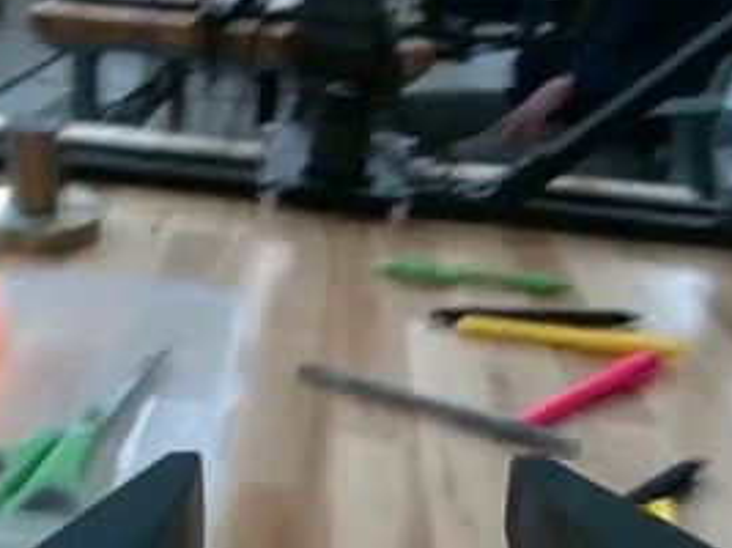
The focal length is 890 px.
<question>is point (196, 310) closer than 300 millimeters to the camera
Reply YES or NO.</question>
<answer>NO.</answer>
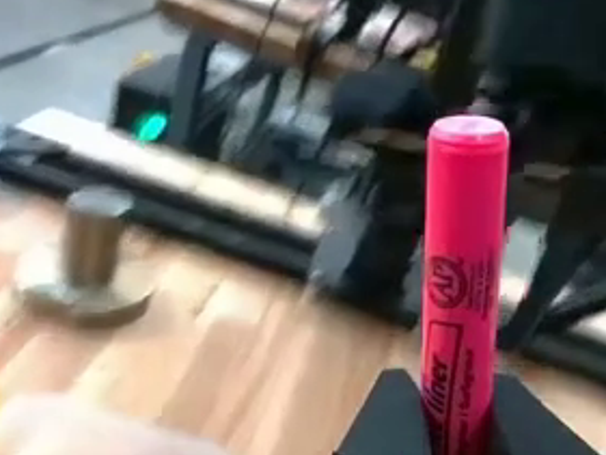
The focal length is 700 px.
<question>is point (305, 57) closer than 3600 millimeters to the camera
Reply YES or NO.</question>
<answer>YES.</answer>
